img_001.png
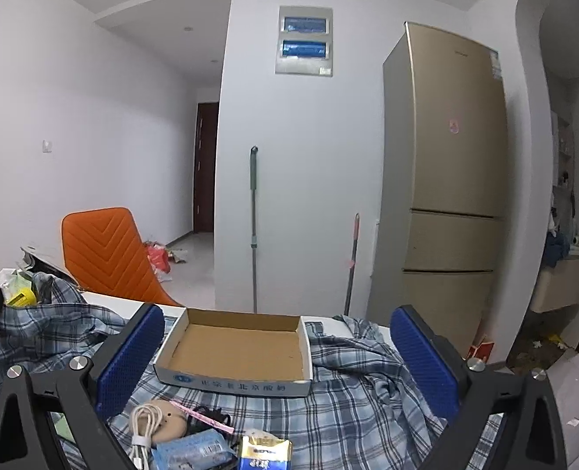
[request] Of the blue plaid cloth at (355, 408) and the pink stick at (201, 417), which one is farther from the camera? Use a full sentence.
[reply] When the pink stick at (201, 417) and the blue plaid cloth at (355, 408) are compared by camera distance, the farther is the blue plaid cloth.
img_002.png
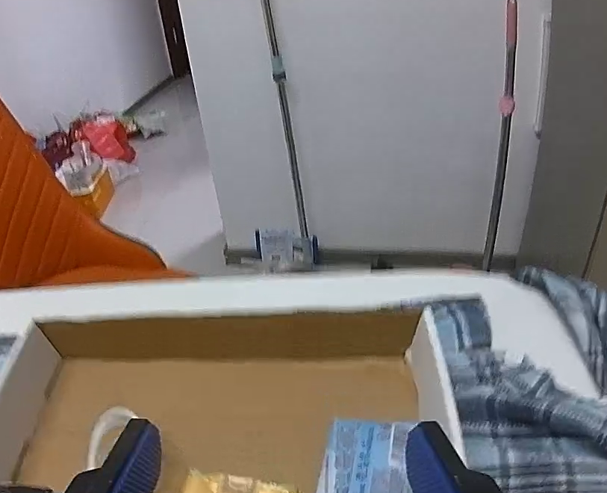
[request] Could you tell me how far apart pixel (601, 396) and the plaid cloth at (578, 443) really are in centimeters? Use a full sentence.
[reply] The distance of pixel (601, 396) from the plaid cloth at (578, 443) is about 7.8 centimetres.
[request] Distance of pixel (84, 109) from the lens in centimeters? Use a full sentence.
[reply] Looking through the camera, pixel (84, 109) is about 262.5 centimetres away.
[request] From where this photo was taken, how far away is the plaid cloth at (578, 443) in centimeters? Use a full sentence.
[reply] The distance between the lens and the plaid cloth at (578, 443) is 17.4 centimetres.
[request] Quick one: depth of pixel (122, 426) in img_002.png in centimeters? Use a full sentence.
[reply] Relative to the camera, pixel (122, 426) in img_002.png sits at a depth of 21.2 centimetres.
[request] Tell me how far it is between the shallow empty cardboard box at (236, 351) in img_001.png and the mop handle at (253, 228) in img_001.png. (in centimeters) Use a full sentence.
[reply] Taking depth into account, the shallow empty cardboard box at (236, 351) in img_001.png and the mop handle at (253, 228) in img_001.png are 110.7 centimetres apart.
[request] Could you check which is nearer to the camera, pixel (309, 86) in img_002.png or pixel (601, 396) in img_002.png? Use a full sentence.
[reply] In the comparison between pixel (309, 86) in img_002.png and pixel (601, 396) in img_002.png, the closer to the camera is pixel (601, 396) in img_002.png.
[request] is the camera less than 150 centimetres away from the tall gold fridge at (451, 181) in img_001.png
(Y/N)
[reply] Y.
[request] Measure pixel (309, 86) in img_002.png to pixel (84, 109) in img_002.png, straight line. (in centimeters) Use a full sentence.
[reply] distance from pixel (309, 86) in img_002.png to pixel (84, 109) in img_002.png is roughly 206.8 centimetres
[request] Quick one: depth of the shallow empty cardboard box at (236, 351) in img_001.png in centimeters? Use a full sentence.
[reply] The scene depth at the shallow empty cardboard box at (236, 351) in img_001.png is 45.5 centimetres.
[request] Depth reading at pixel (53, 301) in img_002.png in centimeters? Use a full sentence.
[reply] The distance between the lens and pixel (53, 301) in img_002.png is 34.3 centimetres.
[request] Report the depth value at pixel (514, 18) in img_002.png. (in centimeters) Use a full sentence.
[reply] Pixel (514, 18) in img_002.png sits 72.4 centimetres from the camera.
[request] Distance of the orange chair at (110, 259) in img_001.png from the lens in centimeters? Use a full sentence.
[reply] The orange chair at (110, 259) in img_001.png is at a depth of 90.5 centimetres.
